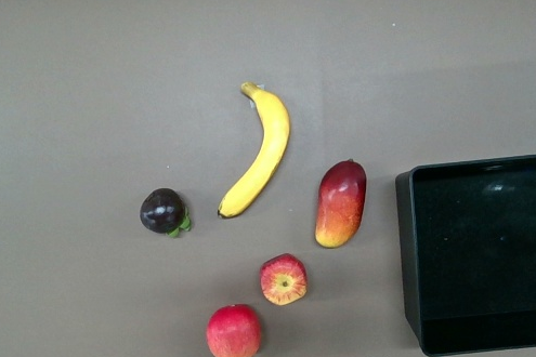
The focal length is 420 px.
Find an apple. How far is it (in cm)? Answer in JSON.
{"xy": [284, 279], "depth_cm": 56.1}
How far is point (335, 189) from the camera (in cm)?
55.6
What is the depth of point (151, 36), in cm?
59.1
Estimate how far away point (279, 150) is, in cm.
57.2
